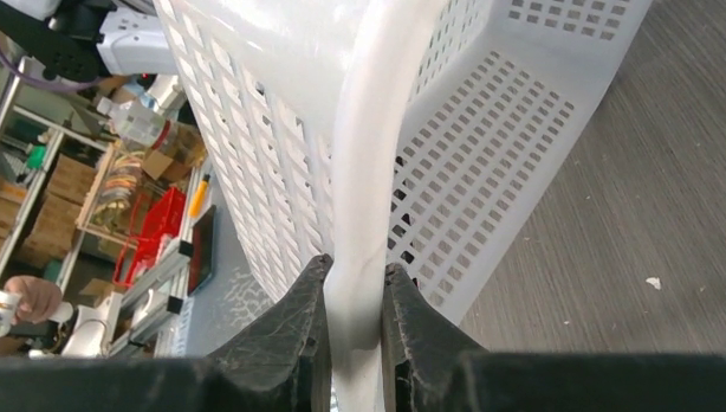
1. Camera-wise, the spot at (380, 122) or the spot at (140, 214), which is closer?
spot at (380, 122)
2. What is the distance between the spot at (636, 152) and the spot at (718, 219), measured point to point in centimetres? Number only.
7.7
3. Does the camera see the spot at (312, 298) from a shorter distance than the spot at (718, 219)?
yes
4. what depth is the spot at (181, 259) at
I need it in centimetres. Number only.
93.1
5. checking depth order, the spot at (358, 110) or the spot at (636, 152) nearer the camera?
spot at (358, 110)
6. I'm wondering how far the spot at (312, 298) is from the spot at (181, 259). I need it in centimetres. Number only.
88.4
